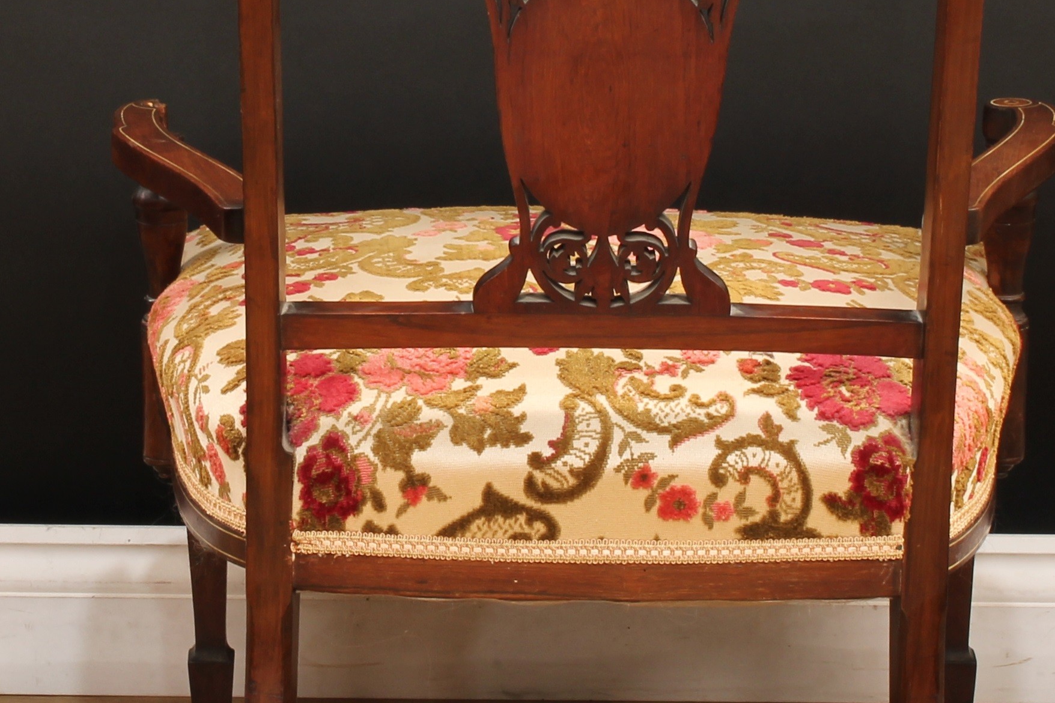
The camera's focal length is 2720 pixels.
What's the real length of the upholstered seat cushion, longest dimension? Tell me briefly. That's around 0.5 m.
